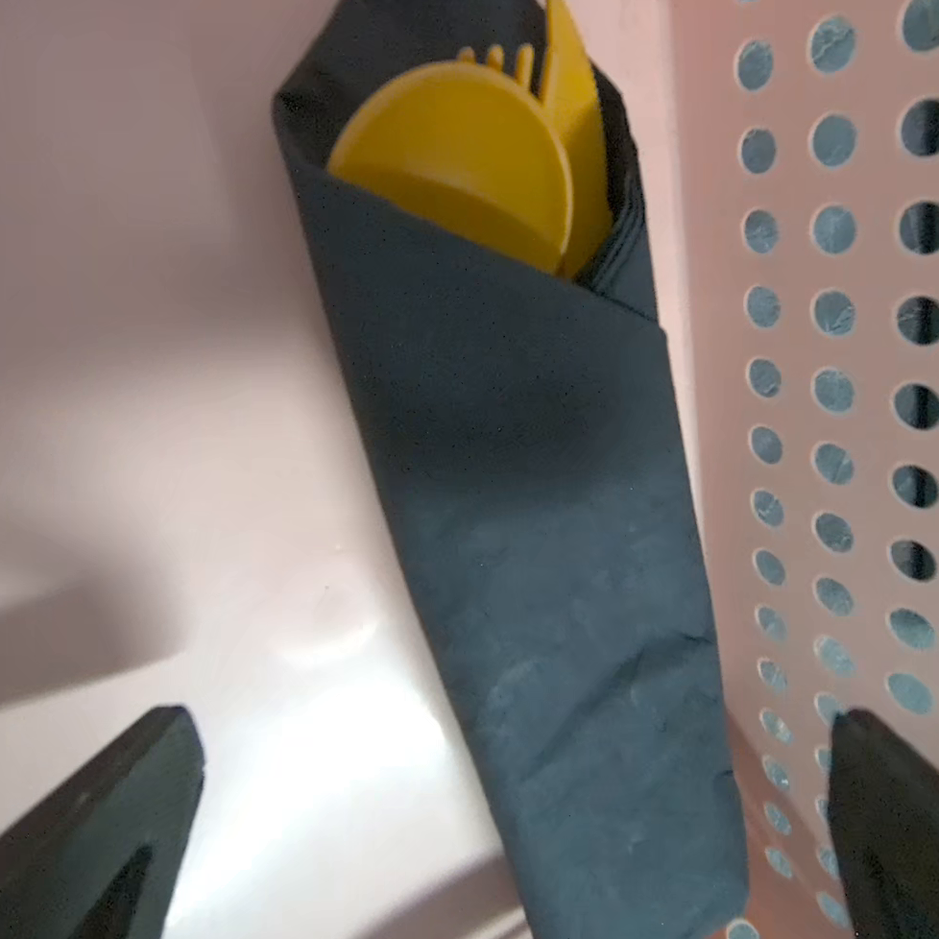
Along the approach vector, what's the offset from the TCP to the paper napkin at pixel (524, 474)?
0.030 m
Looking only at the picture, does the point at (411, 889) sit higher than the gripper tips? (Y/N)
N
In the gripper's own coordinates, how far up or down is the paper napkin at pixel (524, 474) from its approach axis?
0.025 m up
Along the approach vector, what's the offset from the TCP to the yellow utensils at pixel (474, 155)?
0.039 m
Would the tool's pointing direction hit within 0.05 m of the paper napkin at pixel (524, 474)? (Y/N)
Y
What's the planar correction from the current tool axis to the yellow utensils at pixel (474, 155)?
0.004 m left, 0.073 m up
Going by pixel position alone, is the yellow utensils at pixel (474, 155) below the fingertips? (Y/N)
N
